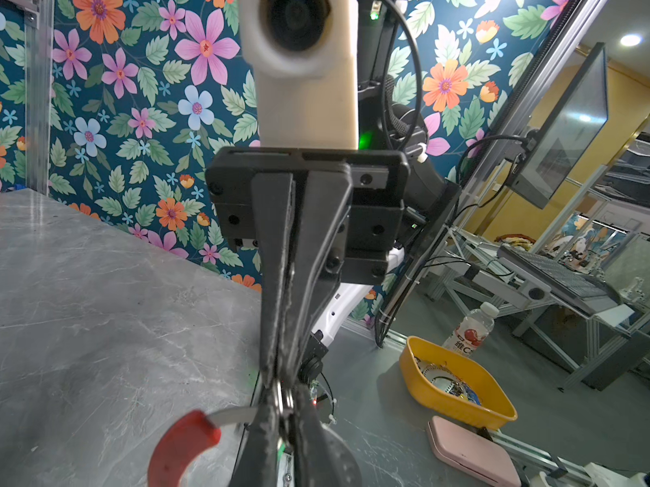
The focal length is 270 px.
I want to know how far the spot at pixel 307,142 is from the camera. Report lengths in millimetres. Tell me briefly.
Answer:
About 137 mm from the camera.
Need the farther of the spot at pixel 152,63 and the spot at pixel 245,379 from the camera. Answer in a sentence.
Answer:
I'd go with the spot at pixel 152,63.
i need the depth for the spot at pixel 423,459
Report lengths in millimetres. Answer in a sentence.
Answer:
The spot at pixel 423,459 sits about 523 mm away.
